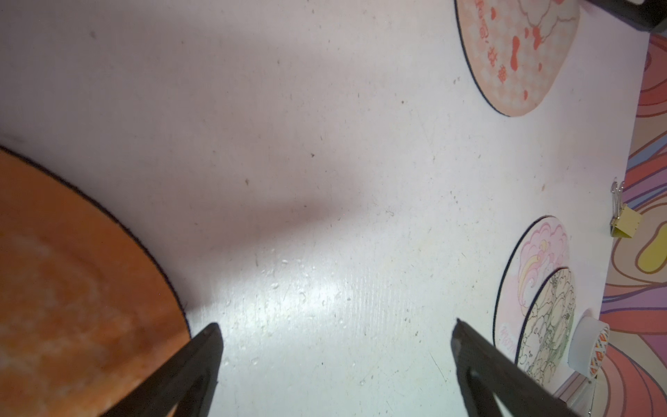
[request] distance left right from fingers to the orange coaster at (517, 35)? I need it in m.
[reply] 0.158 m to the right, roughly.
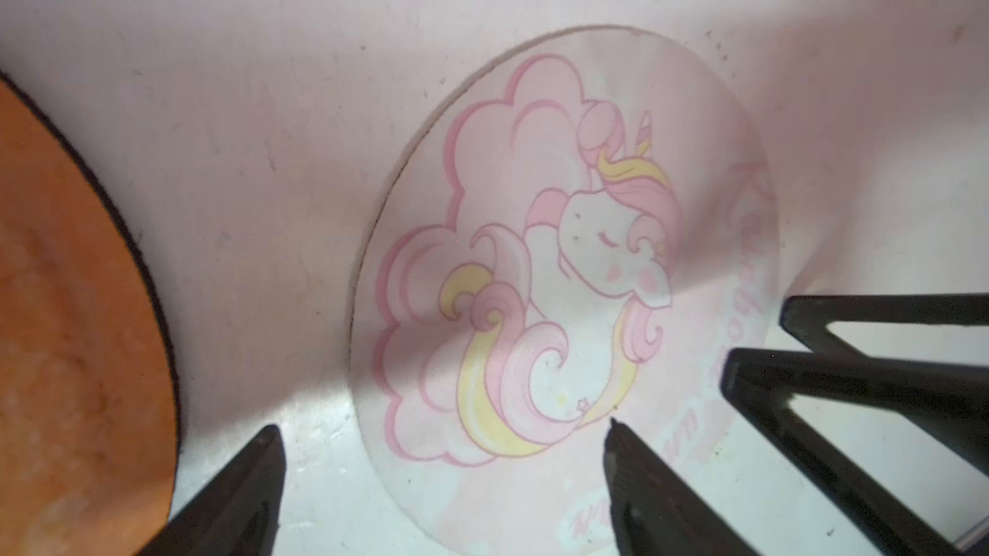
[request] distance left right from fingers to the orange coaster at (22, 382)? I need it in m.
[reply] 0.091 m to the left, roughly.
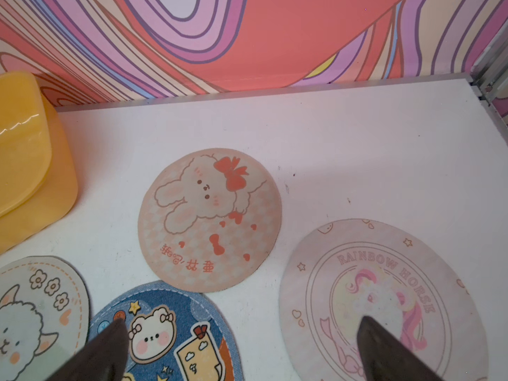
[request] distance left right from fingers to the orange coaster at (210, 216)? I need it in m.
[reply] 0.047 m to the left, roughly.
